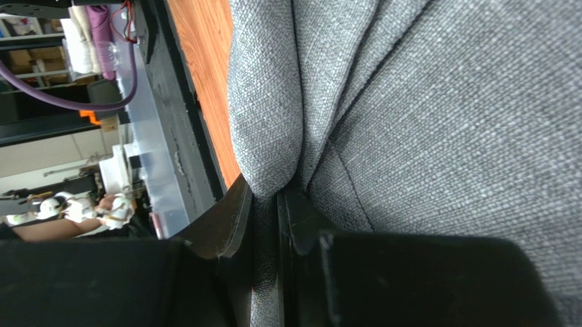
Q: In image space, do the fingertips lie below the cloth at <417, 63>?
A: Yes.
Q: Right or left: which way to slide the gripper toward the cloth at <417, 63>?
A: Right.
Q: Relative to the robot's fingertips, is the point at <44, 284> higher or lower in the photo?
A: Lower.
